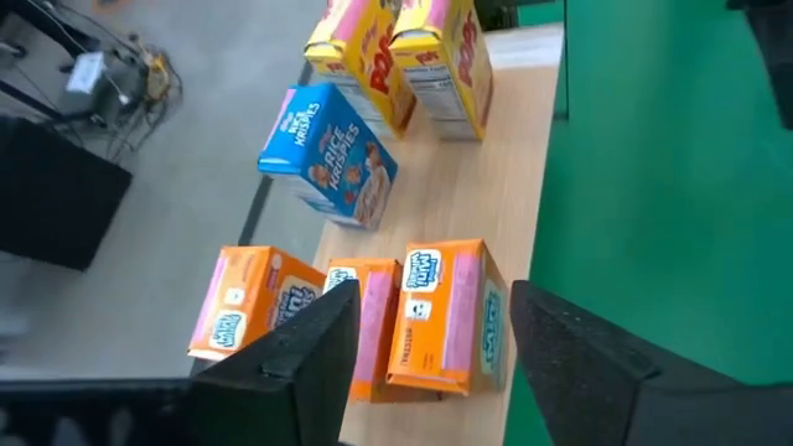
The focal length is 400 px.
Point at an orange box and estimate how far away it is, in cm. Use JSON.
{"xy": [450, 332], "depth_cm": 18.6}
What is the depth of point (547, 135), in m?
0.342
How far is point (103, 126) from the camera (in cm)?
254.6
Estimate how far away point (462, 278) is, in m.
0.194
